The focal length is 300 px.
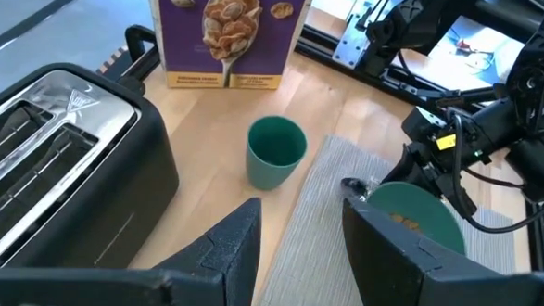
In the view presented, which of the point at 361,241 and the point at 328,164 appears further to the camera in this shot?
the point at 328,164

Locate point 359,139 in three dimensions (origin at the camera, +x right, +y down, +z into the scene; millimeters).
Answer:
(157, -24, 542)

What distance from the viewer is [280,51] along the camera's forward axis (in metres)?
0.492

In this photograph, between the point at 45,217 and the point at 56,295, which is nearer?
the point at 56,295

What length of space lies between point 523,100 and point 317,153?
0.277 m

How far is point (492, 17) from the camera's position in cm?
77.8

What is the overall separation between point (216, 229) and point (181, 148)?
1.344 ft

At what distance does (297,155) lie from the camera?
0.410 metres

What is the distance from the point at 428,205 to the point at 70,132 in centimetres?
44.4

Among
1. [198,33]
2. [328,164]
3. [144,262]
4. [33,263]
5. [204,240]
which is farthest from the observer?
[328,164]

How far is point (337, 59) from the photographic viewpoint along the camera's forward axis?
0.611 m

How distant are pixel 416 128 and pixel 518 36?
0.648 meters

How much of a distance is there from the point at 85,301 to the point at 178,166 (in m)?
0.431

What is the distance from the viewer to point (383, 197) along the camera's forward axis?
0.430 metres

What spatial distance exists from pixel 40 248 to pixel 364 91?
0.568 meters

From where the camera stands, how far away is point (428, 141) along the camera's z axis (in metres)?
0.393

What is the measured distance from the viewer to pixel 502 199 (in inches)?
21.10

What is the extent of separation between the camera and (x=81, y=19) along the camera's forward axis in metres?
1.664

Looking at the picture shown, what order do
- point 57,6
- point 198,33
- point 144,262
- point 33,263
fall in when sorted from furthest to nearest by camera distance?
point 57,6 > point 198,33 > point 144,262 > point 33,263

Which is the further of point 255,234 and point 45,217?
point 45,217

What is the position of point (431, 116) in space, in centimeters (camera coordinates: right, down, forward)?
(21.4, -4.9, 40.0)

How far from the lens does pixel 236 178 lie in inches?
18.05

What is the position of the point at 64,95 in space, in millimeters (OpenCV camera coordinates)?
(-188, -51, 270)
